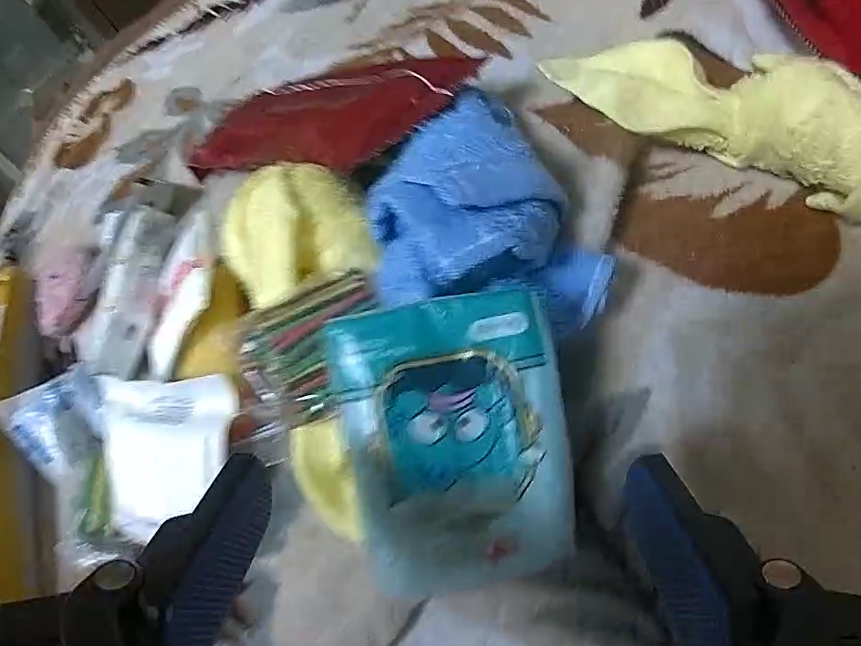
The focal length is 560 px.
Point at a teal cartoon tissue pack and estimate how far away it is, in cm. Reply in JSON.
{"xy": [446, 390], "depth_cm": 13.7}
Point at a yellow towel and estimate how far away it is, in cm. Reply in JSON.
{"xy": [801, 119], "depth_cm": 14.9}
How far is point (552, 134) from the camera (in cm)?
22.7
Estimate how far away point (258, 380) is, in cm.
18.7
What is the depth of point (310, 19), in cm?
36.9
